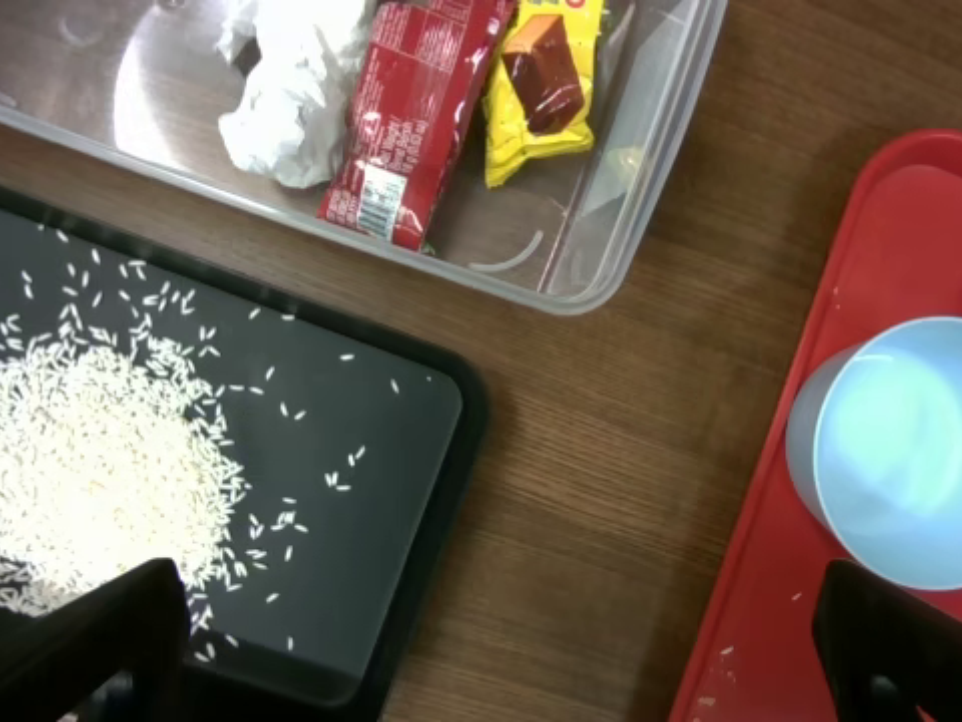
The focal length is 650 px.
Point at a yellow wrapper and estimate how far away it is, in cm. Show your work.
Location: (542, 73)
Opposite edges: (488, 90), (592, 97)
Size in pixels = √((592 − 488)² + (97 − 90)²) = 104 px
True size ≈ 4.4 cm
Depth = focal length × true size ÷ size in pixels = 650 × 4.4 ÷ 104 = 27.5 cm
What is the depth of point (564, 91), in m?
0.27
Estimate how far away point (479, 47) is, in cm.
25.7
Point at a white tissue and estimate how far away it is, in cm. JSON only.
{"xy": [285, 131], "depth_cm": 24.5}
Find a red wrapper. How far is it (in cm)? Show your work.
Location: (431, 51)
Opposite edges: (359, 86), (465, 127)
Size in pixels = √((465 − 359)² + (127 − 86)²) = 114 px
True size ≈ 4.5 cm
Depth = focal length × true size ÷ size in pixels = 650 × 4.5 ÷ 114 = 25.7 cm
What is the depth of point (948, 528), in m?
0.31
